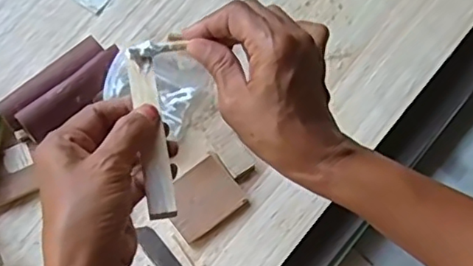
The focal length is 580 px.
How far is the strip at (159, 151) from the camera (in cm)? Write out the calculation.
Edge pixels: (138, 47), (165, 219)
Physical size: about 10.3 cm
Size in the image = sqrt((165 - 138)^2 + (219 - 47)^2) = 174 px
Depth = focal length * physical size / size in the image = 580 * 10.3 / 174 = 34.3 cm
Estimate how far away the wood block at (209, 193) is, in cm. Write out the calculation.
Edge pixels: (171, 222), (232, 176)
Physical size: about 6.5 cm
Size in the image = sqrt((232 - 171)^2 + (222 - 176)^2) = 76 px
Depth = focal length * physical size / size in the image = 580 * 6.5 / 76 = 49.6 cm
